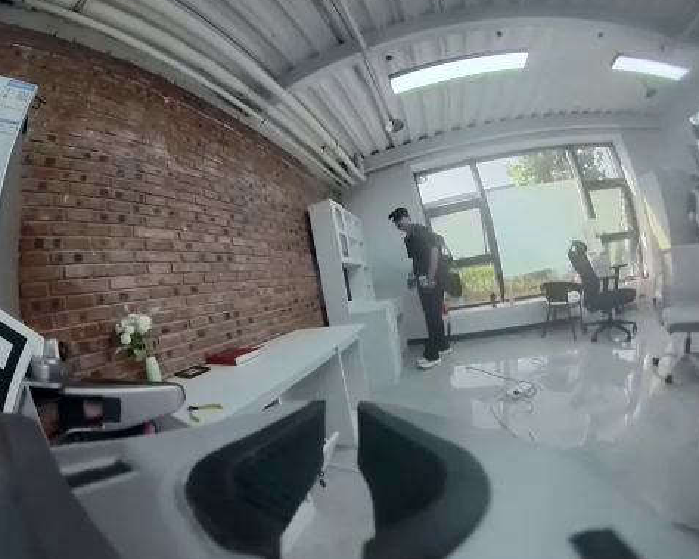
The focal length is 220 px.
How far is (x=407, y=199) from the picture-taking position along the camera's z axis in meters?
3.089

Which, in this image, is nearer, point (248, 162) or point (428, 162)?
point (248, 162)

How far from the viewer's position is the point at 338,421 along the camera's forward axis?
3.931 feet

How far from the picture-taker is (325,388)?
121.6 centimetres

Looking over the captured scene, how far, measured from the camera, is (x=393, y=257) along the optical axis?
3.160m

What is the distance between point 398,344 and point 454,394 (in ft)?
2.625

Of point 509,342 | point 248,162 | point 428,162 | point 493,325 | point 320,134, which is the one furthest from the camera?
point 428,162

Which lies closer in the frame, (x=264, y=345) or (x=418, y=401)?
(x=264, y=345)

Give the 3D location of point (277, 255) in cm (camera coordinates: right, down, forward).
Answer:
(-57.2, -19.4, 173.6)

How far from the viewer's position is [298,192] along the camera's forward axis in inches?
87.15

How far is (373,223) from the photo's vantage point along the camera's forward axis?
3.241 metres

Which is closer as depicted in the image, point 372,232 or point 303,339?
point 303,339

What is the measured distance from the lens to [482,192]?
2.941 m

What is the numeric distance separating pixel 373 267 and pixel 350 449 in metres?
2.441

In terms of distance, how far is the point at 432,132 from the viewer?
2738 mm

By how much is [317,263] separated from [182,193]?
143.6 centimetres

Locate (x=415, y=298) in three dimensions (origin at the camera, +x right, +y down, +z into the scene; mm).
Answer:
(924, 264, 3065)

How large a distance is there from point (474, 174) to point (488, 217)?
682 millimetres

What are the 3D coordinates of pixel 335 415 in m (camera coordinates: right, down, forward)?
(-0.081, 0.817, 1.202)

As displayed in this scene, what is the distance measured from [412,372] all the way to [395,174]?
8.827ft

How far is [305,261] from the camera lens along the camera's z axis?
82.94 inches

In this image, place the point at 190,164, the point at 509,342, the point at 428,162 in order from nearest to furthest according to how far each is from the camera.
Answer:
the point at 190,164 → the point at 509,342 → the point at 428,162

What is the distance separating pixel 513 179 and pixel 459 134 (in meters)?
1.026
